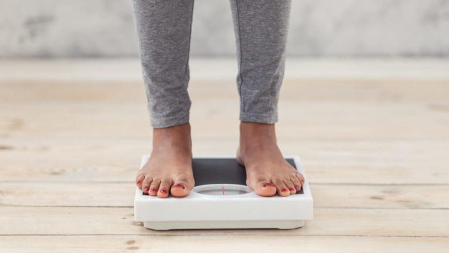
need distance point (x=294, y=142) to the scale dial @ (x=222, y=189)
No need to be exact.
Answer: Roughly 0.5 meters
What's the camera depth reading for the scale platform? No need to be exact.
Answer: Roughly 1.4 meters
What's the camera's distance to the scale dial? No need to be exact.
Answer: Roughly 1.5 meters
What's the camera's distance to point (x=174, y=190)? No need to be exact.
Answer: Roughly 1.4 meters
